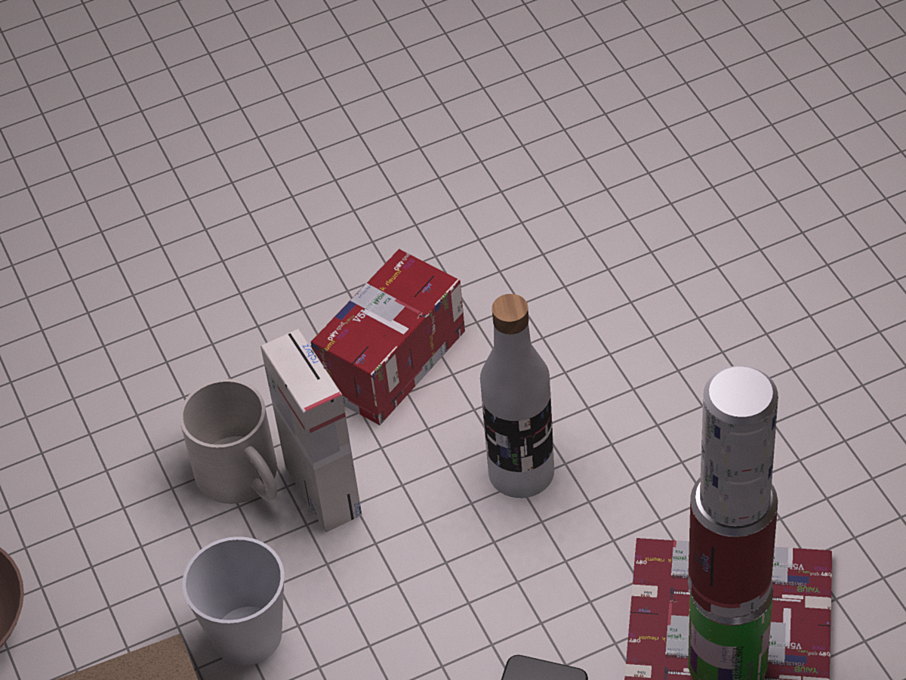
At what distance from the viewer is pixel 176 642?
1.903 metres

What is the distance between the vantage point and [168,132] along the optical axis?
2.368 m

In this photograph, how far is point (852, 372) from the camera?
83.21 inches

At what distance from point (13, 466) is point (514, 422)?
19.03 inches

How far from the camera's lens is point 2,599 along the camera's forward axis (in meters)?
1.998

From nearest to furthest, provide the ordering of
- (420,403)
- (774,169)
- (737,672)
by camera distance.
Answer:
(737,672), (420,403), (774,169)

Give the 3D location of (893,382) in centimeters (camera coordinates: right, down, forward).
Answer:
(40.6, 3.9, 210.3)

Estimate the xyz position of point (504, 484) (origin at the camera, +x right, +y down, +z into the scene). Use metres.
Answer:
(0.046, 0.129, 2.038)

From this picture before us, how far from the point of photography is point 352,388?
6.862 ft

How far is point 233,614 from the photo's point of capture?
198.5cm

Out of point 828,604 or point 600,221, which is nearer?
point 828,604

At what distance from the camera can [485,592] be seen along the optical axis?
1.987 meters

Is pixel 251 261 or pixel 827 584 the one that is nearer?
pixel 827 584

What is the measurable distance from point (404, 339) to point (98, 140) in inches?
19.05

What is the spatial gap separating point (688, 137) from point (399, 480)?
1.657ft

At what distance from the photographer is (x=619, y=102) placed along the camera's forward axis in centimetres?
235.4

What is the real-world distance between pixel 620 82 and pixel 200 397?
606 mm
